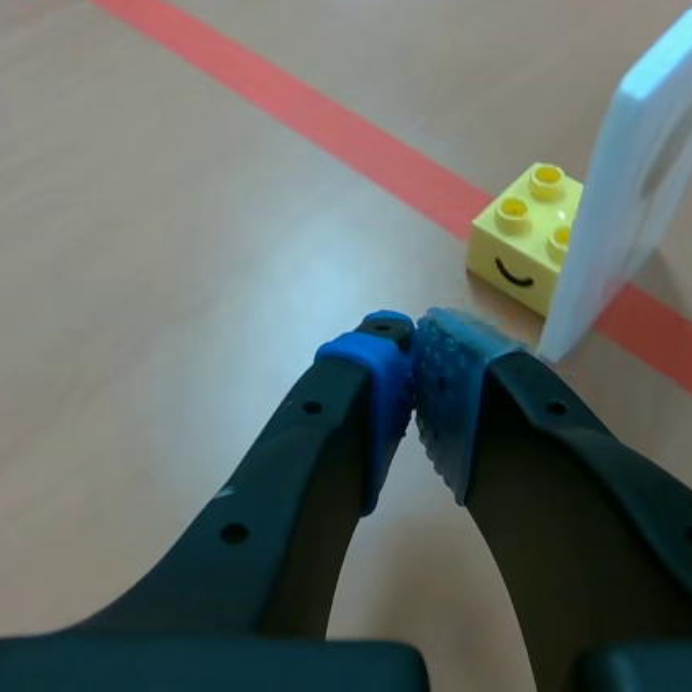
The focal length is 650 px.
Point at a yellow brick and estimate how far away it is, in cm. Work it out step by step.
Location: (520, 233)
Edges: (503, 288), (543, 164)
Span in pixels = sqrt((543 - 503)^2 + (288 - 164)^2) = 130 px
Actual span ≈ 3.6 cm
Distance = focal length * actual span / span in pixels = 650 * 3.6 / 130 = 18.0 cm
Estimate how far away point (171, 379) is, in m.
0.17
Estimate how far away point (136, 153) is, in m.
0.21
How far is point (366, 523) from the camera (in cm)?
14.5
